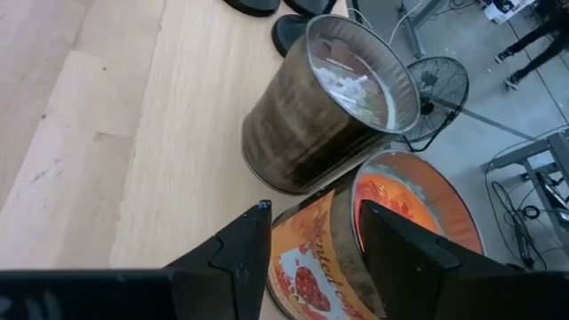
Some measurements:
How far ahead of the fingertips, along the gripper's axis, is the orange candle tin at x=308, y=245, in mm? Approximately 10 mm.
Is the gripper lined up with the orange candle tin at x=308, y=245 to within 10 mm? (yes/no) no
